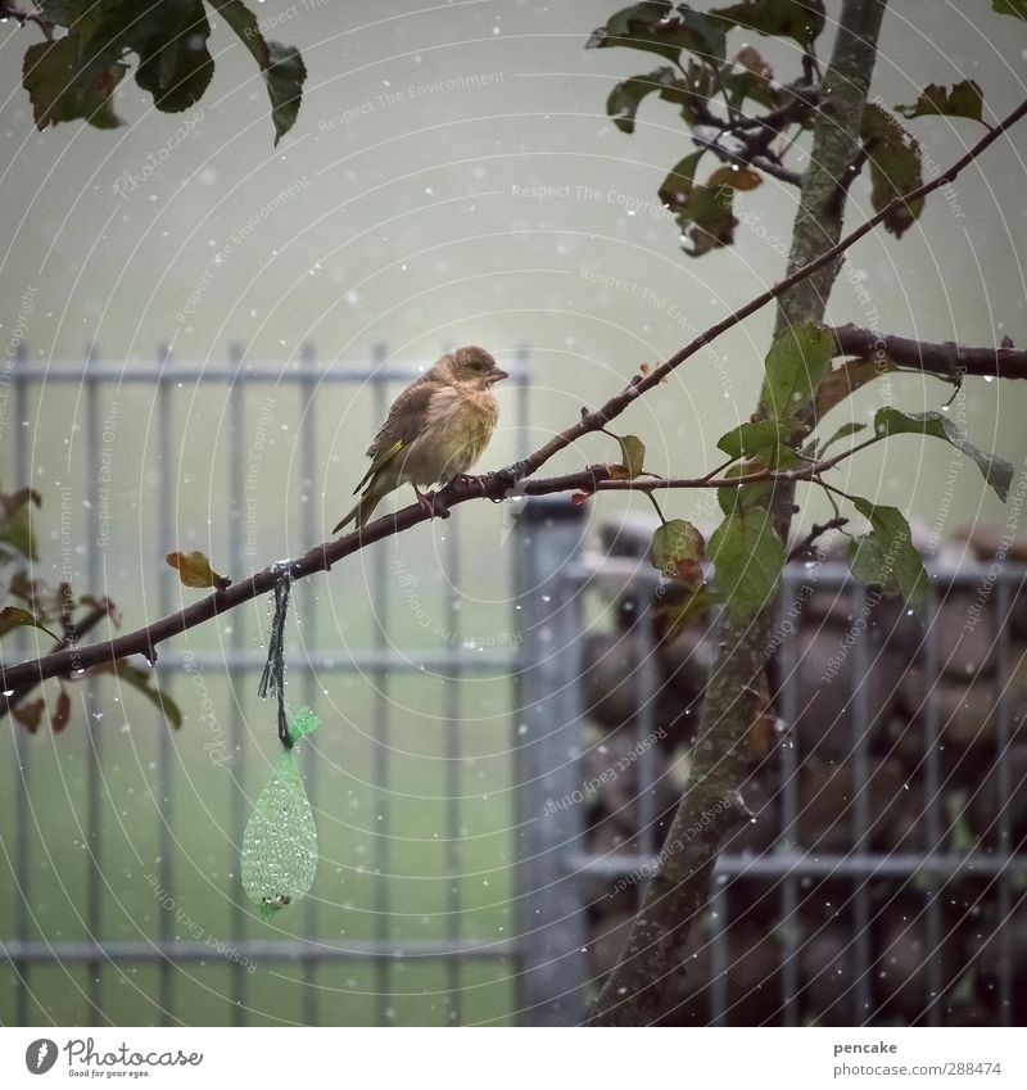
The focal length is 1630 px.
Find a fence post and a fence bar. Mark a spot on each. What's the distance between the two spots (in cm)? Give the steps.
Fence post: at (548, 765), depth ≈ 122.7 cm
Fence bar: at (311, 618), depth ≈ 112.7 cm
Gap in the image plane ≈ 20.2 cm
Depth gap = 122.7 - 112.7 = 10.0 cm
Total distance = √(gap in the image plane² + depth gap²) = √(20.2² + 10.0²) = 22.5 cm
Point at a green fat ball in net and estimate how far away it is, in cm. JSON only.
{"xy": [281, 833], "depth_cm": 95.6}
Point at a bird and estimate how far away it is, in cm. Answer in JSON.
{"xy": [431, 430], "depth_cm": 96.2}
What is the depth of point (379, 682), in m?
1.24
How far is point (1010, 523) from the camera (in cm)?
106.5
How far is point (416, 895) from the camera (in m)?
1.19
